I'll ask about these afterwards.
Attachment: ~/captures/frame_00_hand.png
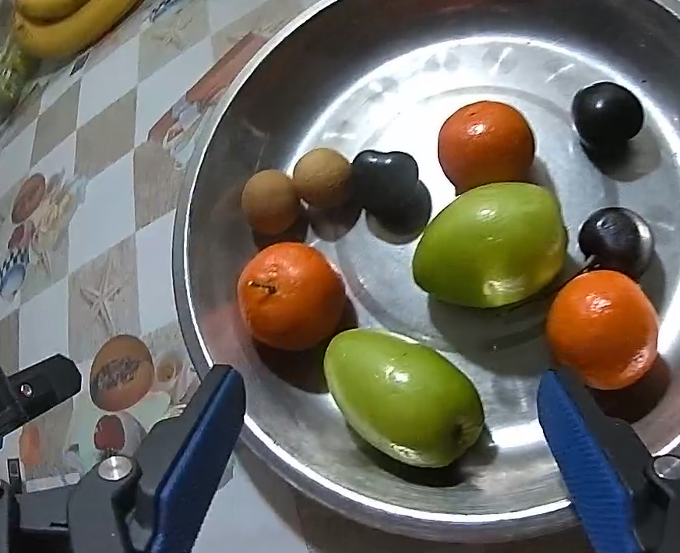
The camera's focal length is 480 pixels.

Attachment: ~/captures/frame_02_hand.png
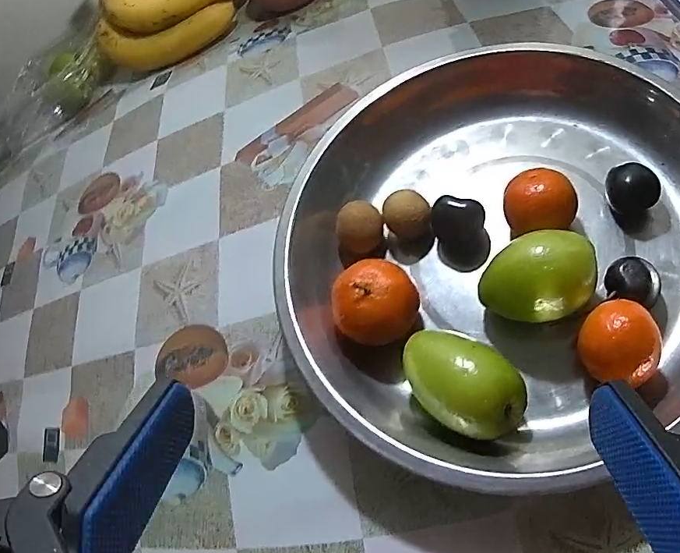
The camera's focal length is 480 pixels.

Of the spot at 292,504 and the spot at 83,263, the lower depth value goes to the spot at 292,504.
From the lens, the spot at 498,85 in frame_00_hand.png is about 0.189 m away.
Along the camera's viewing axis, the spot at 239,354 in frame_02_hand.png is 0.256 m out.
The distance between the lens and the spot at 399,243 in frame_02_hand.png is 0.250 m.
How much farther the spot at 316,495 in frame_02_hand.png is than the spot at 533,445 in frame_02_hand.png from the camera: 0.029 m.
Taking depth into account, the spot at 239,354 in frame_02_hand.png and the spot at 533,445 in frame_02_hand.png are 0.158 m apart.
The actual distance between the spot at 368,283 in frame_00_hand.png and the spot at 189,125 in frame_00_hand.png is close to 0.153 m.
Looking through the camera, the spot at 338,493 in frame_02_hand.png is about 0.205 m away.
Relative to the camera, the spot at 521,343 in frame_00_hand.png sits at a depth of 0.157 m.
